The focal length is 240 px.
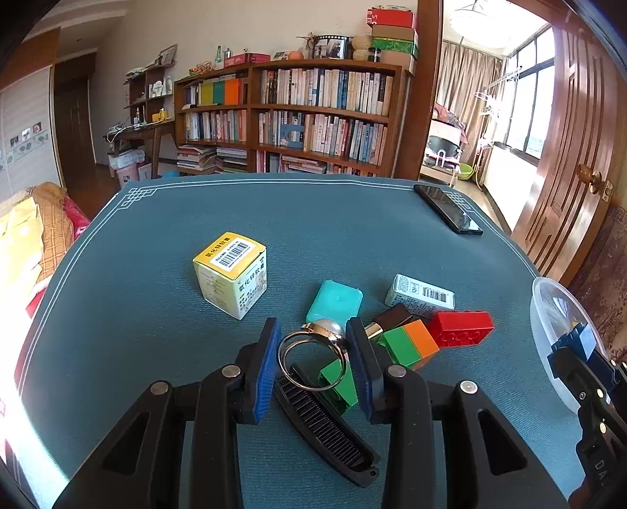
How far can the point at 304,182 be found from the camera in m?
0.433

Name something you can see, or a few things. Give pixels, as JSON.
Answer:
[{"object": "pearl ring", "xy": [310, 346]}]

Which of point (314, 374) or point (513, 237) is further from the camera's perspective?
point (513, 237)

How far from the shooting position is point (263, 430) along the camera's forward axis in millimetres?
129

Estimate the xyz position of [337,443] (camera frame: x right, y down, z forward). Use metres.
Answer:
(0.015, 0.118, 0.118)

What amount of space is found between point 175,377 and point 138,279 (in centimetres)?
12.9

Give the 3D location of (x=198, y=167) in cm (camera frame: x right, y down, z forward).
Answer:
(-82.5, -63.4, 153.7)

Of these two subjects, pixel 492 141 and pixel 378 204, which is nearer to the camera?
pixel 378 204

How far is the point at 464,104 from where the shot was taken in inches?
129.46

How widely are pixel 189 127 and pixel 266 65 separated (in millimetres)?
870

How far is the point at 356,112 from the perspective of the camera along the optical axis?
1.004 m

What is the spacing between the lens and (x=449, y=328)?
0.566ft

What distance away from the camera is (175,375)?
147 millimetres

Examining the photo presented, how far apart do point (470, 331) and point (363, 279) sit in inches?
4.79

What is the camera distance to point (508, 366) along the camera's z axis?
0.168 meters

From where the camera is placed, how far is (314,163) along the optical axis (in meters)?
1.250

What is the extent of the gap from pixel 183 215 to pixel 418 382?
0.349 m

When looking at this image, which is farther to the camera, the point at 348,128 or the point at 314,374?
the point at 348,128
